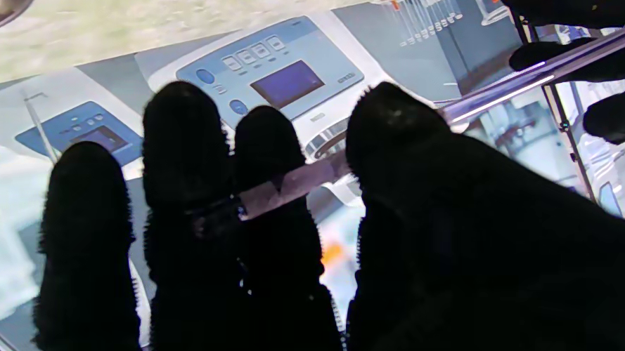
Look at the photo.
Depth-wise, the surface at (362, 50) or the surface at (63, 63): which comes first? the surface at (63, 63)
camera to the surface at (329, 28) distance pls
Round it. about 78cm
Determine whether the surface at (379, 76) is positioned farther from the camera than the surface at (326, 213). Reply YES or NO. YES
Determine the distance from the surface at (454, 37) to the surface at (379, 76). Round it. about 37cm
